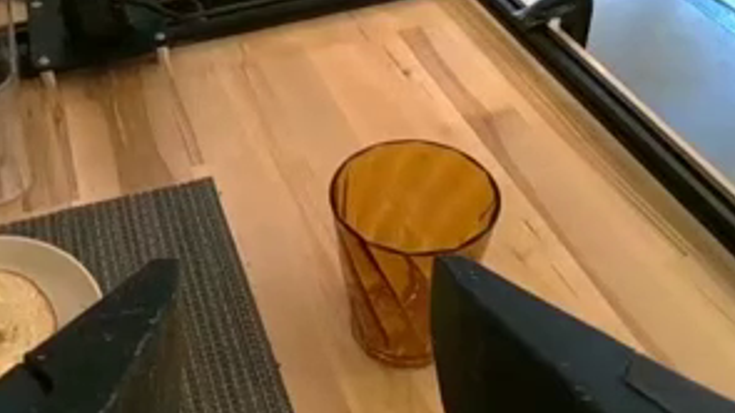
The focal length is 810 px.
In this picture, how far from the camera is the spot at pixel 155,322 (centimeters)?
Maybe 8.2 cm.
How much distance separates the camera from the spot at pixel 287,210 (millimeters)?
Depth: 594 mm.
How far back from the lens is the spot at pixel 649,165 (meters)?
0.635 m, roughly.
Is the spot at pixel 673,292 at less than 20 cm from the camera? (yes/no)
no
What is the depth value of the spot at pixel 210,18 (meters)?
The camera is 0.766 m from the spot at pixel 210,18.
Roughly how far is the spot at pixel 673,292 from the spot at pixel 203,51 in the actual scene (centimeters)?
I'd say 44.4 cm.
